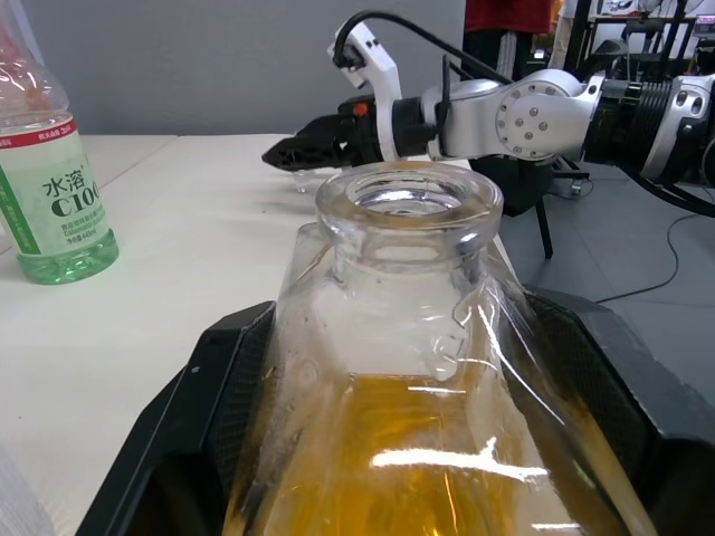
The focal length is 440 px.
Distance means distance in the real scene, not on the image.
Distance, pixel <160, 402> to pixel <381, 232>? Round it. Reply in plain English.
0.05 metres

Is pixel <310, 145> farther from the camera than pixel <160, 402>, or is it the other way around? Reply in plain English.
Pixel <310, 145>, it's more distant.

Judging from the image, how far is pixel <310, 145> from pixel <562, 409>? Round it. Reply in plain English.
approx 0.34 metres

